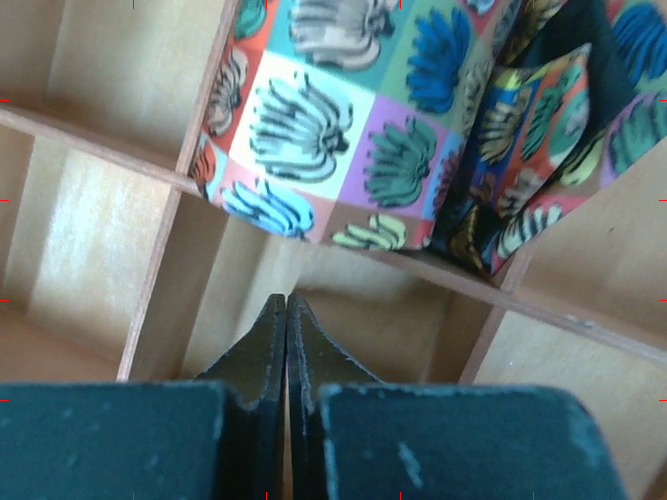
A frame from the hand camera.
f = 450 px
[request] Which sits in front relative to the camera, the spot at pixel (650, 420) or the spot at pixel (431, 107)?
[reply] spot at pixel (431, 107)
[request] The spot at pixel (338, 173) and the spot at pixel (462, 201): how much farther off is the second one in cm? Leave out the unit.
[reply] 3.4
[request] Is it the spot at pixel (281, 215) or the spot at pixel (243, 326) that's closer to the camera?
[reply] spot at pixel (281, 215)
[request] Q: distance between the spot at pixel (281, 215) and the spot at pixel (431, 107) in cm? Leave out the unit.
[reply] 3.4
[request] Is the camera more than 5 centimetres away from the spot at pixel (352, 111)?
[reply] yes
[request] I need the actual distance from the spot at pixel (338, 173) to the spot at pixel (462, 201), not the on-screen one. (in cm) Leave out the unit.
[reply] 4.6
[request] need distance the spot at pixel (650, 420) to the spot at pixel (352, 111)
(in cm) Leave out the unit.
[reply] 14.9
